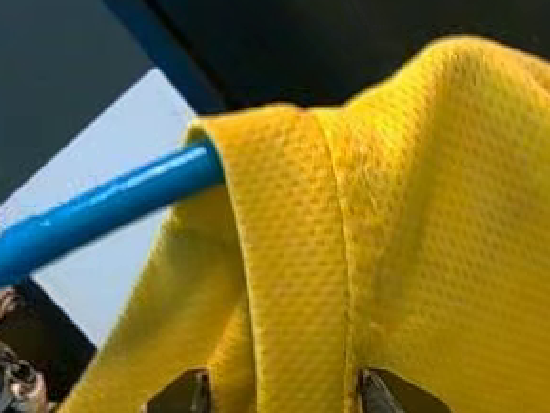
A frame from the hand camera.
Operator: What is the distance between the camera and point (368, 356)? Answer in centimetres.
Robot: 10.4
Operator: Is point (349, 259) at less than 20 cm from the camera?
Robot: yes
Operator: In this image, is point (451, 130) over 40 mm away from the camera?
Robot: yes
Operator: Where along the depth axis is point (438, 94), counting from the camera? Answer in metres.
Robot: 0.104
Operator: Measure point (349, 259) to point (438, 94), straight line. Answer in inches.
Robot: 1.0
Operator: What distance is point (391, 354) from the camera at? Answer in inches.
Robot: 4.2
